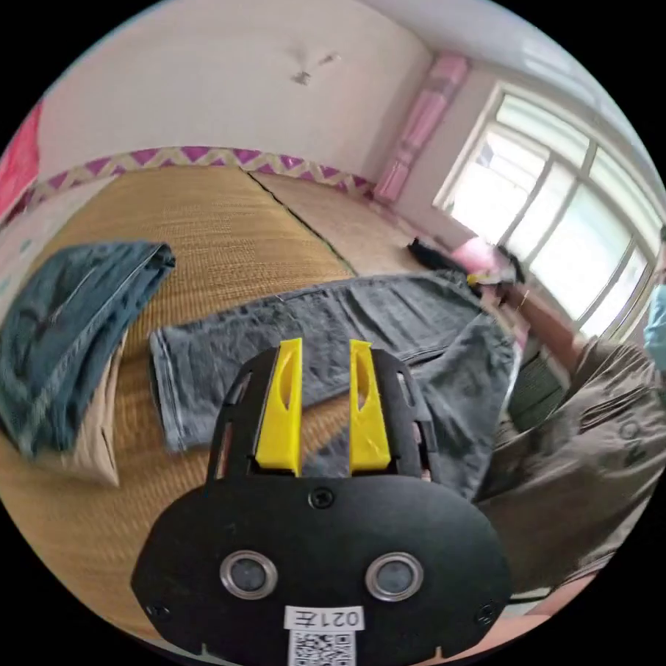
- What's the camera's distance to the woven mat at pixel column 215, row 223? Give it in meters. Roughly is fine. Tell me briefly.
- The camera is 0.57 m from the woven mat at pixel column 215, row 223.
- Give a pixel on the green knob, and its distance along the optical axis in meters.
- There isn't a green knob in this view.
